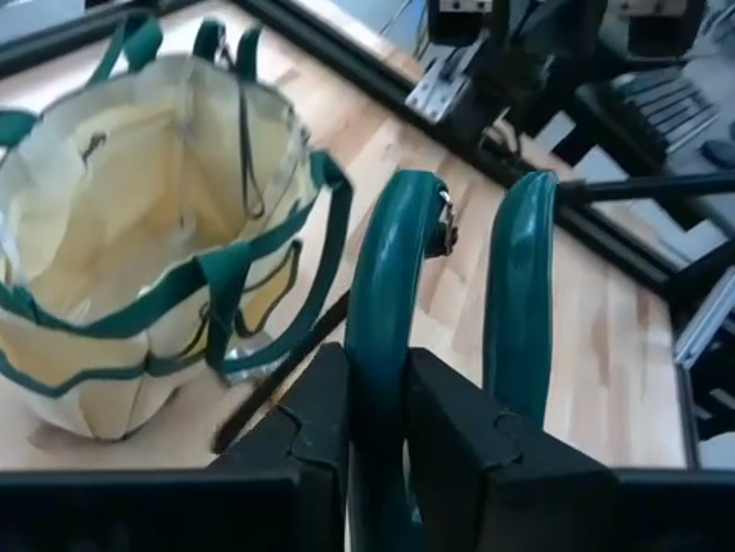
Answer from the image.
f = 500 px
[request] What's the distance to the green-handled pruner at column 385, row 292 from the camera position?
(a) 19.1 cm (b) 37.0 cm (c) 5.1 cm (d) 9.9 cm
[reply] d
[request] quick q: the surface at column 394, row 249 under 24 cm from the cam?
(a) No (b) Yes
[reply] b
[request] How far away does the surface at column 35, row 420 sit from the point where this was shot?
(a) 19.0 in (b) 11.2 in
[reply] b
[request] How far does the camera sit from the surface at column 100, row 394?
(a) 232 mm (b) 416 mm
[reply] a
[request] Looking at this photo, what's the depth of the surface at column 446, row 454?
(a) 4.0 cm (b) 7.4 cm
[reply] b
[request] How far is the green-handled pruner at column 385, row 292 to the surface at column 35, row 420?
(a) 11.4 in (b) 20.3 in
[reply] a
